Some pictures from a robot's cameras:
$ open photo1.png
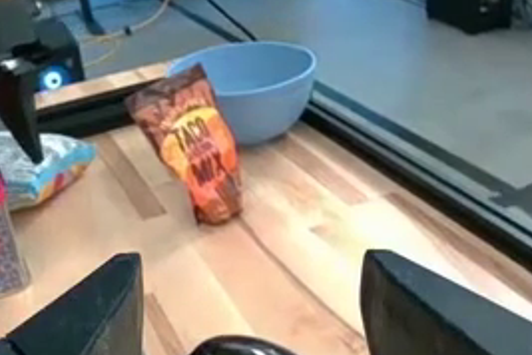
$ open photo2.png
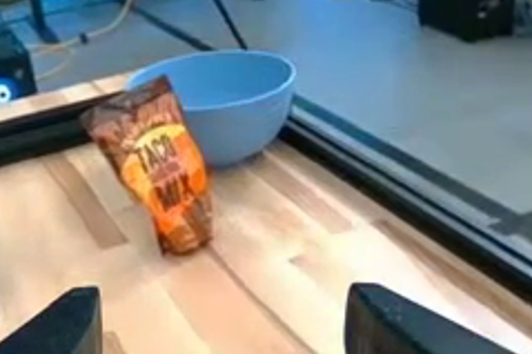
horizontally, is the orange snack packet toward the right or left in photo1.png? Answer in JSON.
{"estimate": "left"}

